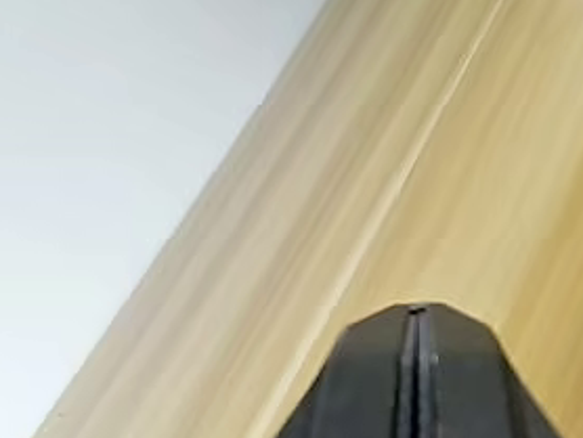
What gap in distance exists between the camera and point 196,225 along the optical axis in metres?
0.62

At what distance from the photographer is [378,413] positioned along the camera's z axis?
67mm

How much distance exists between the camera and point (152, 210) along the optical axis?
0.67m

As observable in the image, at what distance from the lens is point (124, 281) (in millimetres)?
648

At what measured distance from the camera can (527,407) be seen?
0.209 ft

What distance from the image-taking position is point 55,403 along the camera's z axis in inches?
24.34

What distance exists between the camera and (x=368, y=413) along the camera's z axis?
67 mm

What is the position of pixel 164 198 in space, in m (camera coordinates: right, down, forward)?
(-0.124, -0.020, 0.671)

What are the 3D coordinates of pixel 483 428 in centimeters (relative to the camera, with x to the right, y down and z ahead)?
(1.9, 2.1, 6.2)

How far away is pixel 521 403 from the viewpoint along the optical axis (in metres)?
0.06

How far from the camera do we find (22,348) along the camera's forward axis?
24.02 inches
